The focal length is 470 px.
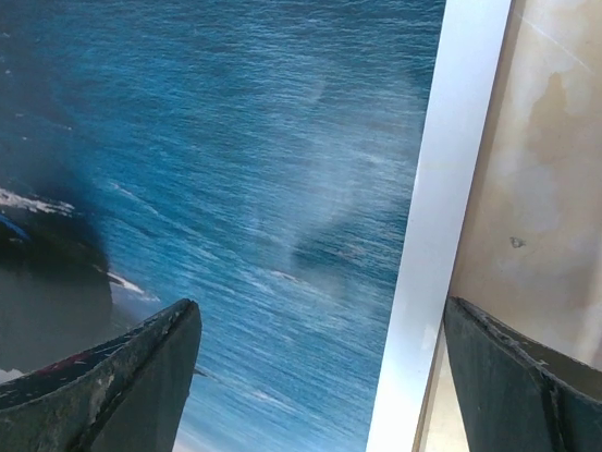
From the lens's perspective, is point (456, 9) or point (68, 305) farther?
point (68, 305)

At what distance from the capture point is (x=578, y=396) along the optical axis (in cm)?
6.9

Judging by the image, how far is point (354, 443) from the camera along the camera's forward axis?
17.6cm

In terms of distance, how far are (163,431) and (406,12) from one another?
12.8 centimetres

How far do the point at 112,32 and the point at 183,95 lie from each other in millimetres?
41

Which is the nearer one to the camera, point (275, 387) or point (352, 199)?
point (352, 199)

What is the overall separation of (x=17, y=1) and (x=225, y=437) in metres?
0.213

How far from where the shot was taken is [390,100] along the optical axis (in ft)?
0.455

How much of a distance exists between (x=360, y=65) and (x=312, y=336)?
9.6cm

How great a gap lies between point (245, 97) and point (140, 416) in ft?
0.351

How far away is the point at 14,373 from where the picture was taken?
0.999ft

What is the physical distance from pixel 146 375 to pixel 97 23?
0.150 meters

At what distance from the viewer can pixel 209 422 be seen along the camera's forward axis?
0.712ft

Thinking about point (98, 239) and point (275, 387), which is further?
point (98, 239)

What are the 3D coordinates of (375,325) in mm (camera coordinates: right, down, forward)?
(26, 34, 159)

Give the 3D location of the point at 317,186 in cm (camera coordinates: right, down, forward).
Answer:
(0.6, -1.3, 15.9)

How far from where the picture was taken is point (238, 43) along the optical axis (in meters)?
0.161

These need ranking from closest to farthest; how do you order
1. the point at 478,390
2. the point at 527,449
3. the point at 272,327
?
the point at 527,449 < the point at 478,390 < the point at 272,327

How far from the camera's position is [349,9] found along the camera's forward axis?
0.139m

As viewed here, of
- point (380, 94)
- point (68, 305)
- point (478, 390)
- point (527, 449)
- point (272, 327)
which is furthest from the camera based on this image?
point (68, 305)

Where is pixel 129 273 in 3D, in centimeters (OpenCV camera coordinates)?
(-7.8, 2.2, 22.0)

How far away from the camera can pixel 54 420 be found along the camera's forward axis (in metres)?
0.072

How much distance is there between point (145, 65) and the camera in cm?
18.6
